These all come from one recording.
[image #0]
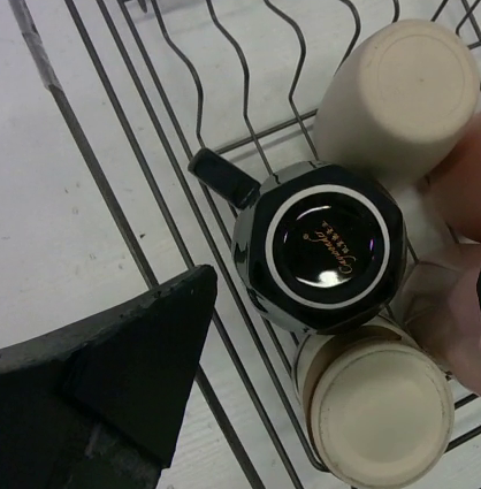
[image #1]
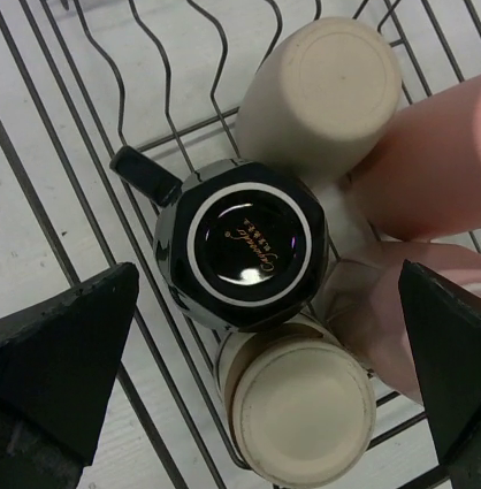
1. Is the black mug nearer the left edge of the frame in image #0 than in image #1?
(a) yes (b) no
b
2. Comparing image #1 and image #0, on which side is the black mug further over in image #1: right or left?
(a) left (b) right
a
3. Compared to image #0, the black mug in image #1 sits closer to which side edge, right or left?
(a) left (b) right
a
